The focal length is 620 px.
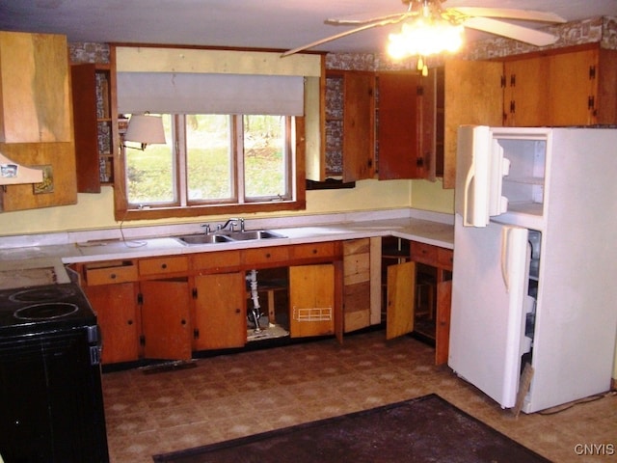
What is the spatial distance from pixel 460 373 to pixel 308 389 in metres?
1.00

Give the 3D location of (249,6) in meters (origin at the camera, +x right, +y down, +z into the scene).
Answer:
(-0.30, -1.15, 3.18)

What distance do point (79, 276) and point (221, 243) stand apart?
3.19ft

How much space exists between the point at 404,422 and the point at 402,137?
238 cm

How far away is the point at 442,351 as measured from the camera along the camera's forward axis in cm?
425

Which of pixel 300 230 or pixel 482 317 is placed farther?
pixel 300 230

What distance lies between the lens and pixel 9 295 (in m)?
2.99

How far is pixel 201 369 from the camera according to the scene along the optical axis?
170 inches

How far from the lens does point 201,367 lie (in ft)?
14.3

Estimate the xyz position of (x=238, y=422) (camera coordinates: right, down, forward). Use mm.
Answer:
(-401, 1093, 3561)

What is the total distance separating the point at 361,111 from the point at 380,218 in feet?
3.41

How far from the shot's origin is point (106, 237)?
4590mm

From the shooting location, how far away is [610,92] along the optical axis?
3797mm

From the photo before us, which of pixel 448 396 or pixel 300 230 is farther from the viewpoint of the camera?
pixel 300 230

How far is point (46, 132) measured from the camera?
3350 mm

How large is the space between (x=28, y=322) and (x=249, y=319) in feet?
7.96

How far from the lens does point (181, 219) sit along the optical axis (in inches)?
189

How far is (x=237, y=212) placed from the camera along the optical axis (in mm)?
4953

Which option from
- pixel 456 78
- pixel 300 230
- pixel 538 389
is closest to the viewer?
pixel 538 389

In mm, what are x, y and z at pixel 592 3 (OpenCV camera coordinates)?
(1509, -1212, 3297)

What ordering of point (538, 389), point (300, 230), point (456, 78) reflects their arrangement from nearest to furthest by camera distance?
point (538, 389) → point (456, 78) → point (300, 230)

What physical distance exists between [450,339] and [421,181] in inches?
74.1

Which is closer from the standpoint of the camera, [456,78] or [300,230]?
[456,78]
